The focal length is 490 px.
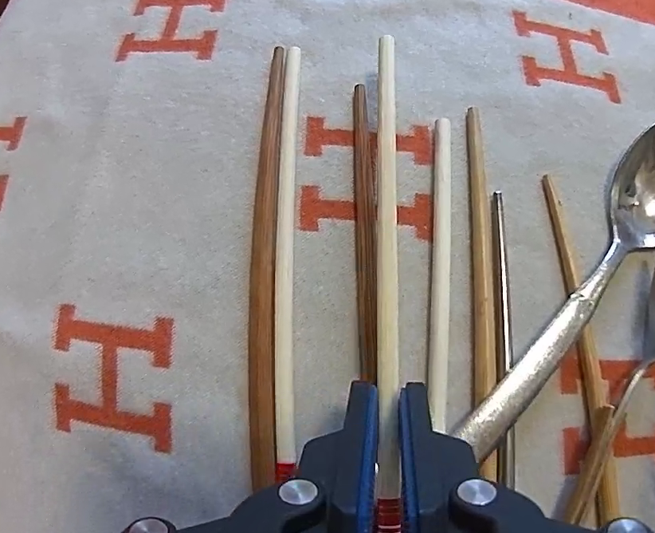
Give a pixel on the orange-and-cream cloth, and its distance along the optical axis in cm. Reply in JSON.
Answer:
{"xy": [100, 207], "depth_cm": 16.7}

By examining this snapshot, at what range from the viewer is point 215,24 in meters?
0.188

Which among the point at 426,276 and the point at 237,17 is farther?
the point at 237,17

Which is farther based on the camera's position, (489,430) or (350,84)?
(350,84)

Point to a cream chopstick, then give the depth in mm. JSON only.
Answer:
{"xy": [386, 199], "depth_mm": 161}

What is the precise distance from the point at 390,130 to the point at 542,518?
5.34 inches

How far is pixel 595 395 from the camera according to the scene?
0.142 m

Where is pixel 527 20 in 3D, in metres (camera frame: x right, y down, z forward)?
(0.086, -0.111, 0.187)

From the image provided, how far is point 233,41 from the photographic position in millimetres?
185

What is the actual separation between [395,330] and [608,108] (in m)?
0.131

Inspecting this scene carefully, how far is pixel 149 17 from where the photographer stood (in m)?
0.191

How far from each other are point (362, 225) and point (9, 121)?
164 millimetres

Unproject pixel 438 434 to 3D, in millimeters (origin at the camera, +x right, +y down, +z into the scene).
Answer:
(23, 35, 97)

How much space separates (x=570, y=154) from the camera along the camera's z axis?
0.168m

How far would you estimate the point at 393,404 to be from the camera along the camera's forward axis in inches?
5.61

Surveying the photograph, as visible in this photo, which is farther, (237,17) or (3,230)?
(237,17)

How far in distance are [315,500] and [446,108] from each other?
145 millimetres

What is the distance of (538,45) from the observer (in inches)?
7.19

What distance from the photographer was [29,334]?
15.5 centimetres
